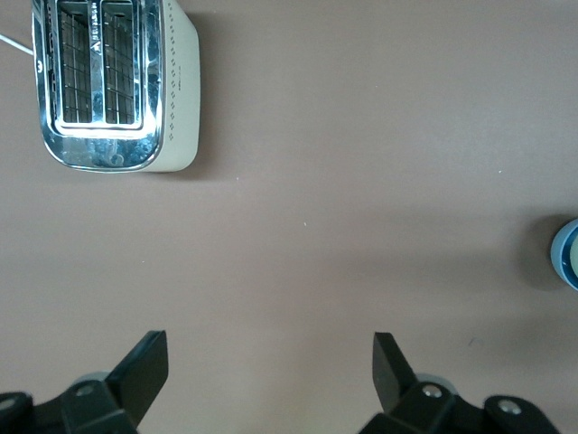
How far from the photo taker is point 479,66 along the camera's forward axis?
569mm

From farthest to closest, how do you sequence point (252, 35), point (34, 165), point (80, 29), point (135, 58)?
point (34, 165), point (252, 35), point (80, 29), point (135, 58)

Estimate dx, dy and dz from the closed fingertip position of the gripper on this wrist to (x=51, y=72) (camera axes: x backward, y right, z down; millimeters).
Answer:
(-259, -283, -243)

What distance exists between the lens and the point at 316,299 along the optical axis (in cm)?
63.2

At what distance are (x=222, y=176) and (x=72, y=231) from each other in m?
0.291

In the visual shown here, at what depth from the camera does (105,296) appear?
25.22 inches

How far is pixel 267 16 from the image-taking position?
566mm

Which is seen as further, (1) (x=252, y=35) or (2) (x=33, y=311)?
(2) (x=33, y=311)

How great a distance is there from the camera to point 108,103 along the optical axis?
43.3cm

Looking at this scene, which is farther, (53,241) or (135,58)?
(53,241)

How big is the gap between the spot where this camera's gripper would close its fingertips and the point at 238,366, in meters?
0.541

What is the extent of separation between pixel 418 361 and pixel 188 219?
494 millimetres

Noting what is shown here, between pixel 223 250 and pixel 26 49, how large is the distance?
466mm

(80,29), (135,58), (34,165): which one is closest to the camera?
(135,58)

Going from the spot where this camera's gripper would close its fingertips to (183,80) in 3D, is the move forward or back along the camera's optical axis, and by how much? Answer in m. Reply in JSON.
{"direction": "forward", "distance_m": 0.320}

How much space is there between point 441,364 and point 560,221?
1.082ft

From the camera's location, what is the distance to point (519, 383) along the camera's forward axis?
64.8cm

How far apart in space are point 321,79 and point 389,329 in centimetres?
45.6

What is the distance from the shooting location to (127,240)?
2.050 ft

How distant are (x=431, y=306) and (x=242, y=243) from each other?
0.357 meters

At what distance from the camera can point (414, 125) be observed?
58.5 cm

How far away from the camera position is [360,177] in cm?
59.9

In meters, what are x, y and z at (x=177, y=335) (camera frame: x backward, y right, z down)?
(-0.649, -0.213, 0.214)

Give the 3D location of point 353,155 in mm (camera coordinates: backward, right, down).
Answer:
(-594, 105, -110)

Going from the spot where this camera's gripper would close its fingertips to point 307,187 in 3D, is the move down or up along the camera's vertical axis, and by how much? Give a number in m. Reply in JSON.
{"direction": "up", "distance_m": 0.119}

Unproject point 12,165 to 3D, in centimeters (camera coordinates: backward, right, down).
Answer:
(-60.9, -49.1, -9.8)

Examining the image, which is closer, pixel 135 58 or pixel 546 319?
pixel 135 58
